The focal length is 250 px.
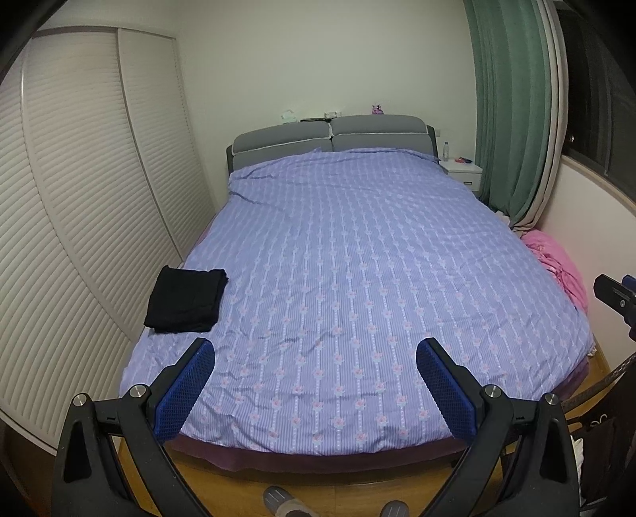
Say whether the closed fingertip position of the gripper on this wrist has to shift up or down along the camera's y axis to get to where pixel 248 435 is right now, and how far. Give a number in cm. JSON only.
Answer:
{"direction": "down", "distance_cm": 34.5}

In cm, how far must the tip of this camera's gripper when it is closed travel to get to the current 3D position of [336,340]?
52.5

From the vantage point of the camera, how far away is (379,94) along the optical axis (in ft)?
5.811

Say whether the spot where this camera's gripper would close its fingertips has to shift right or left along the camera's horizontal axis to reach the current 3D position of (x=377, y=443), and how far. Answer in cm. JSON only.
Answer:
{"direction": "right", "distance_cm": 13.4}

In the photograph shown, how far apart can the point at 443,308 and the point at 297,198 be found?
3.289ft

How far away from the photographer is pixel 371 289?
29.83 inches

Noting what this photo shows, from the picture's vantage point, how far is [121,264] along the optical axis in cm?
105.6

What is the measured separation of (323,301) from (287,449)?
441 millimetres

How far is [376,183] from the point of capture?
1415mm

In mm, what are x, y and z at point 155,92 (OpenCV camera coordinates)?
(-1231, -1353, 1196)

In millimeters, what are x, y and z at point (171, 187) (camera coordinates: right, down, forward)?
(-1127, -635, 1599)

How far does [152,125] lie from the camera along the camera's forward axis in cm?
125.3

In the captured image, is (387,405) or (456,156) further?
(456,156)

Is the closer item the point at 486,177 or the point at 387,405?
the point at 387,405

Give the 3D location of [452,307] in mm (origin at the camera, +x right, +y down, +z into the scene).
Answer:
(418, 117, 653)

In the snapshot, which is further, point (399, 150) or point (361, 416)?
point (399, 150)

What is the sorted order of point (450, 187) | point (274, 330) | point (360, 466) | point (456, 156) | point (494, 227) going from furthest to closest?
point (456, 156) → point (450, 187) → point (494, 227) → point (274, 330) → point (360, 466)

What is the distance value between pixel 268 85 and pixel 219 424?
7.927 ft

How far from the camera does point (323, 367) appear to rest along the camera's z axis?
570 mm

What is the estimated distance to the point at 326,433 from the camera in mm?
446

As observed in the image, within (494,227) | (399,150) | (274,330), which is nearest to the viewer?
(274,330)

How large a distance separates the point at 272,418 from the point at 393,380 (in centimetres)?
29.8

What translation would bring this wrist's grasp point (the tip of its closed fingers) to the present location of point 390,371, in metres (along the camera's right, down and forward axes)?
(0.181, 0.214, 0.405)

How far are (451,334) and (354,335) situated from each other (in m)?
0.276

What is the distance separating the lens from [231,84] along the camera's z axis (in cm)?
170.1

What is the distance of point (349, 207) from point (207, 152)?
1.772 m

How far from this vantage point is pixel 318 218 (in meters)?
1.150
